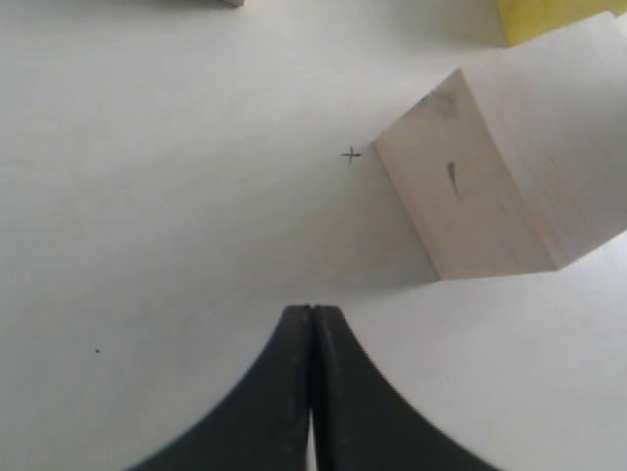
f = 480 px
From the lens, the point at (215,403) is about 0.204 meters away.
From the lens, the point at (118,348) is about 0.198 meters away.
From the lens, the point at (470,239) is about 0.196 meters away.
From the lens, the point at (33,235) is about 0.198 meters away.
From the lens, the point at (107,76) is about 0.218 meters away.
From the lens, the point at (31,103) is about 0.207 meters away.
